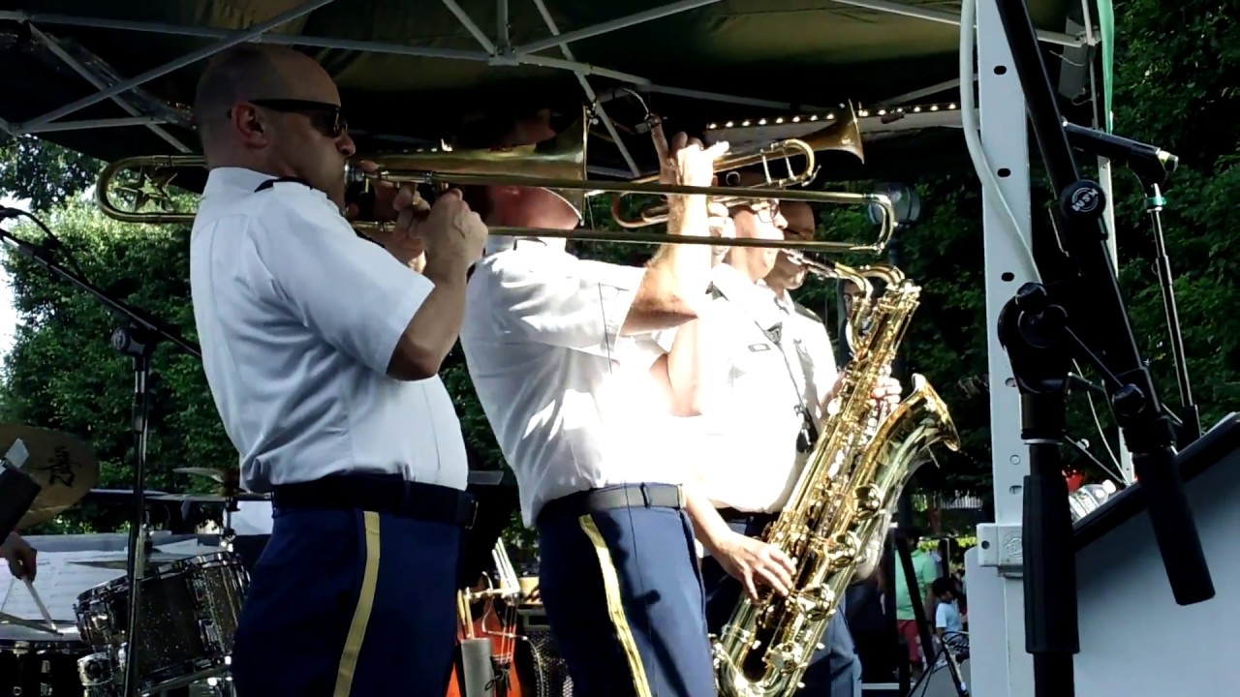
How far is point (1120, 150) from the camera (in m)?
1.945
